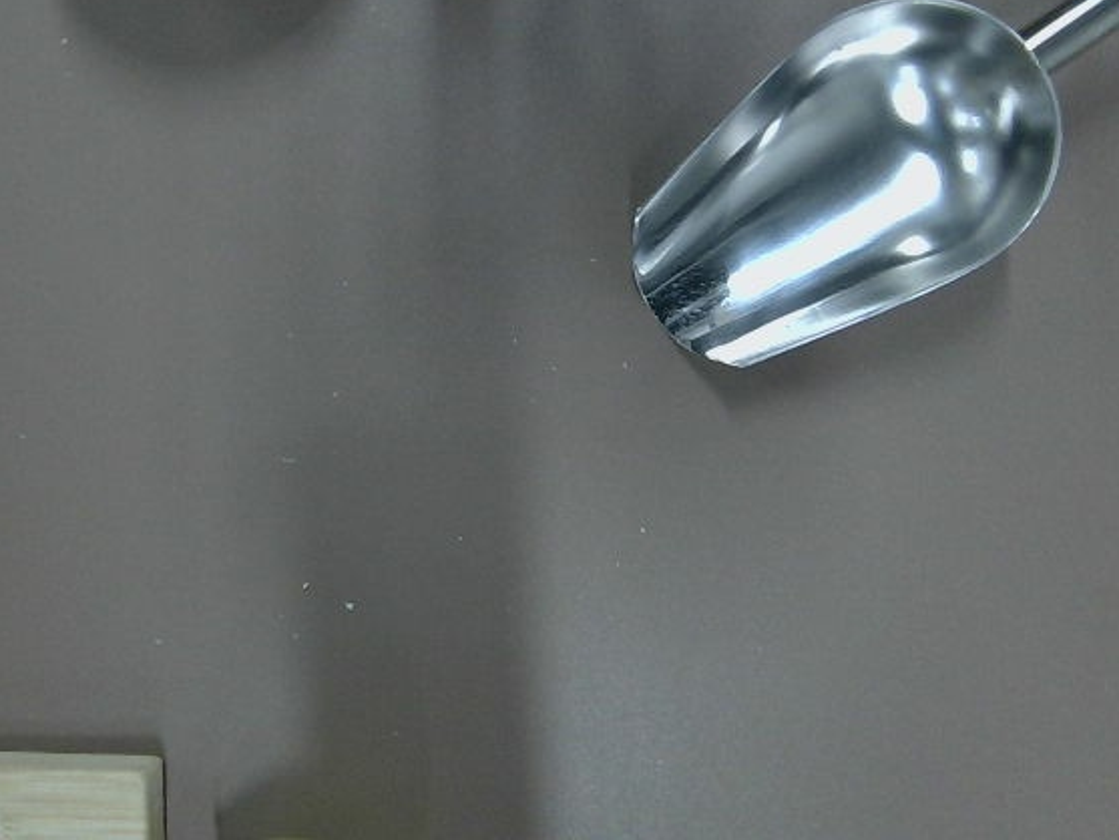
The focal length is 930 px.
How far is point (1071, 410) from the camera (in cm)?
34.6
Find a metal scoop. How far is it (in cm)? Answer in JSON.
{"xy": [880, 167], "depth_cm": 32.9}
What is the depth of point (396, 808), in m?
0.362
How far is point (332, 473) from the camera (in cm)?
37.1
